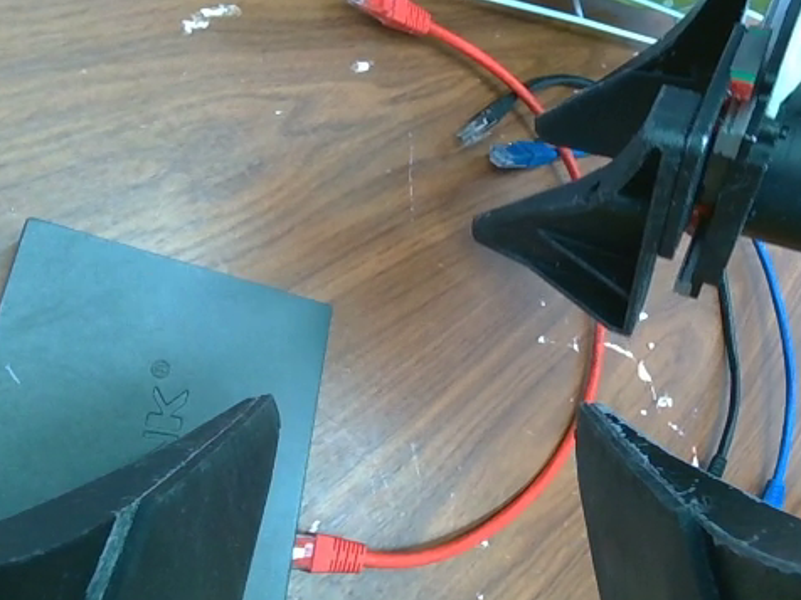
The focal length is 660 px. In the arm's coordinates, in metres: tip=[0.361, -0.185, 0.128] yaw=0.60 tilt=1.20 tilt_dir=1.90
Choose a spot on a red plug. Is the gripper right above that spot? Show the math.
Red plug: pixel (384, 4)
Spot straight below the gripper: (247, 440)
Error right in the picture ≈ 0.036 m
Error up in the picture ≈ 0.192 m
Picture right, in the arm's axes = (cos(yaw), sin(yaw)) = (cos(0.60), sin(0.60)) = (0.825, 0.565)
Picture up, in the arm's axes = (-sin(yaw), cos(yaw)) = (-0.565, 0.825)
Move = error right × picture right + error up × picture up = 0.036 × (0.825, 0.565) + 0.192 × (-0.565, 0.825) = (-0.079, 0.179) m
Target = tip + move = (0.361, -0.185) + (-0.079, 0.179) = (0.282, -0.006) m
Length of the move = √((-0.079)² + 0.179²) = 0.196 m
Lined up (within 0.02 m)? 0.196 ≥ 0.02, so no
